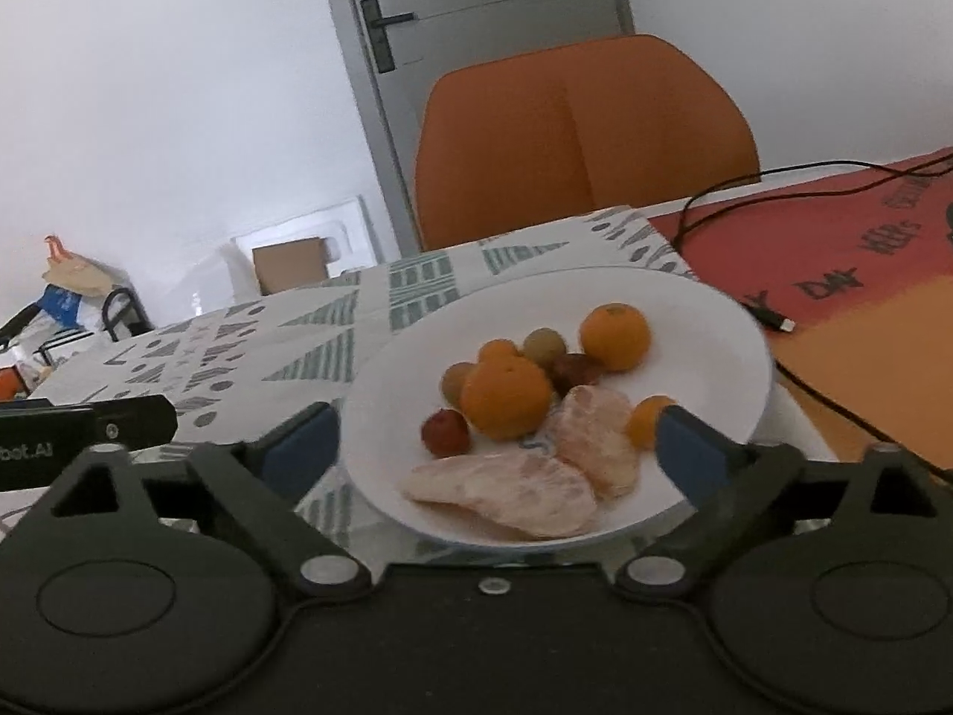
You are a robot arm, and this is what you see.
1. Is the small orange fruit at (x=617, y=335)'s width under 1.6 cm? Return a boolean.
False
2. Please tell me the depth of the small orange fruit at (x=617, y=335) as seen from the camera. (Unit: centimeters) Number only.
28.6
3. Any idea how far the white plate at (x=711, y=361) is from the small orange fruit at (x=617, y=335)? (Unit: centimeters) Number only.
5.3
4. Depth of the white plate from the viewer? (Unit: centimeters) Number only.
25.6
